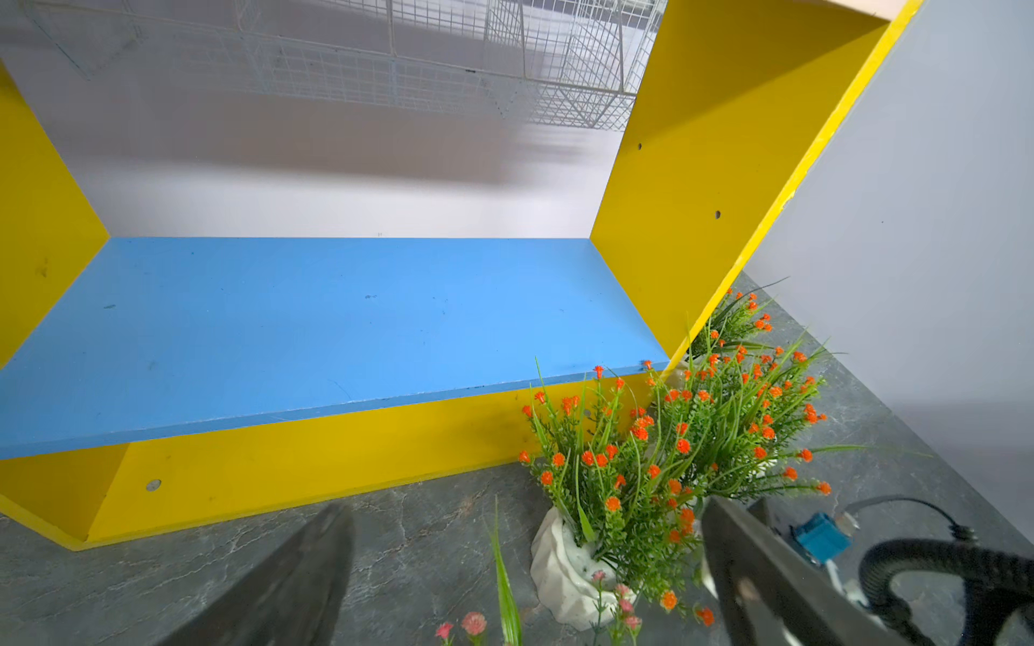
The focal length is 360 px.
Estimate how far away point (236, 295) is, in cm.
30.8
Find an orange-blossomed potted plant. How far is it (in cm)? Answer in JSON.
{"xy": [612, 469], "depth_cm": 25.1}
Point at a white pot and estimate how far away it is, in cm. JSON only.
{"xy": [565, 566], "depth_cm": 27.7}
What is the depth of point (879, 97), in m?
0.607
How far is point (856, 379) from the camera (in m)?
0.616
